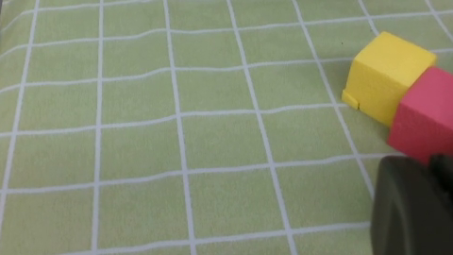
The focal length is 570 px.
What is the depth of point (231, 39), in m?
0.411
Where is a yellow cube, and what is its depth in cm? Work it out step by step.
Pixel: (392, 63)
Opposite edges: (360, 109), (408, 42)
Size in the image = sqrt((408 - 360)^2 + (109 - 42)^2) = 82 px
True size: about 5.0 cm
Depth = focal length * true size / size in the image = 570 * 5.0 / 82 = 34.8 cm
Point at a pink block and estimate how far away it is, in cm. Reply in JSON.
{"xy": [438, 111], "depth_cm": 30.5}
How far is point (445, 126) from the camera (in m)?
0.299
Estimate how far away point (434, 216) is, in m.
0.086
